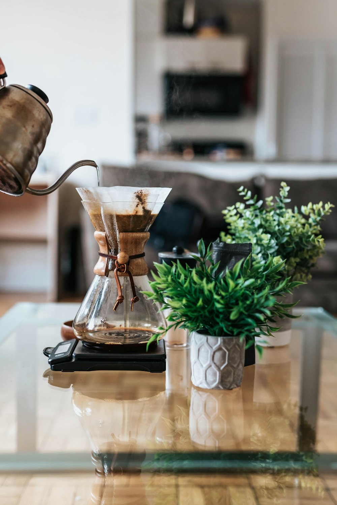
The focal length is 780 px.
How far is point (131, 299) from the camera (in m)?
1.140
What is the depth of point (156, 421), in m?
0.974
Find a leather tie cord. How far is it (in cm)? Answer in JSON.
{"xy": [124, 271], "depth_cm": 112.3}
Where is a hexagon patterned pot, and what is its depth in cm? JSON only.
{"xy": [216, 361], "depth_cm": 105.1}
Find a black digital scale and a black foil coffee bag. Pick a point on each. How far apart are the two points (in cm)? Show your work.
Black digital scale: at (106, 358), depth ≈ 111.6 cm
Black foil coffee bag: at (228, 262), depth ≈ 111.7 cm
Offset across the image ≈ 22.4 cm
Depth offset = 111.7 − 111.6 = 0.1 cm
Total distance = √(offset across the image² + depth offset²) = √(22.4² + 0.1²) = 22.4 cm
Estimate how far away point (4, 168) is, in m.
0.962
